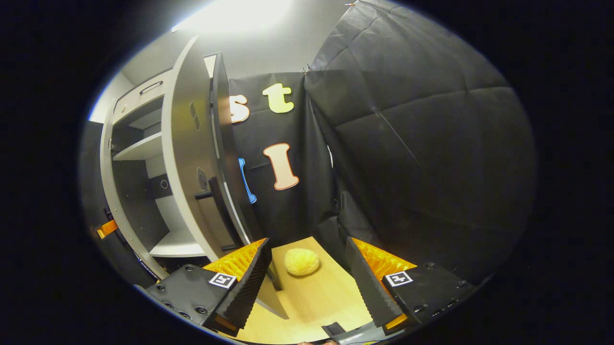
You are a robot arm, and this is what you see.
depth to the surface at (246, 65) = 30 in
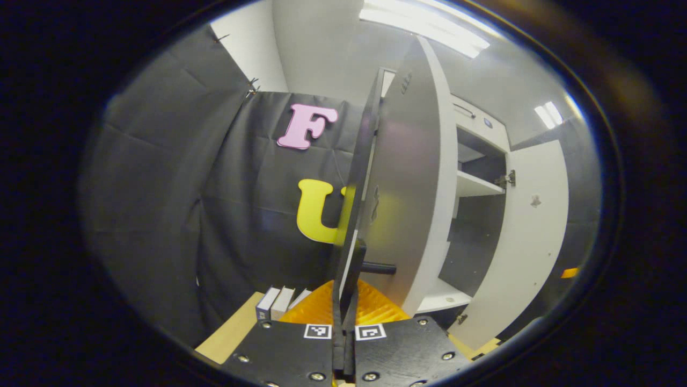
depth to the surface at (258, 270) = 18 in
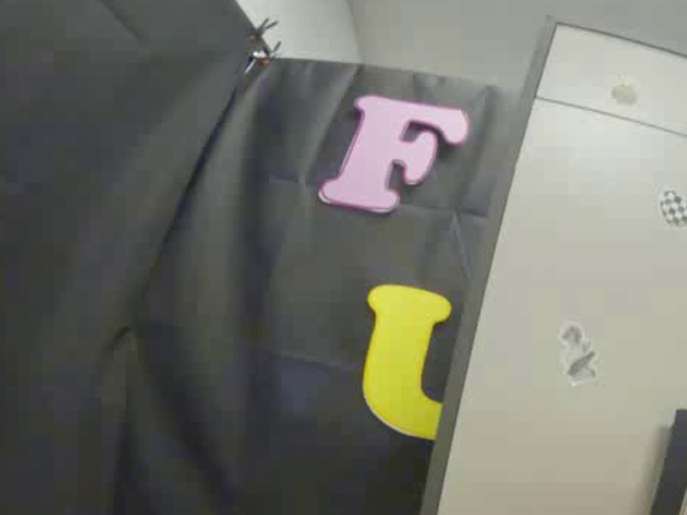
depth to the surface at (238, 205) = 44 in
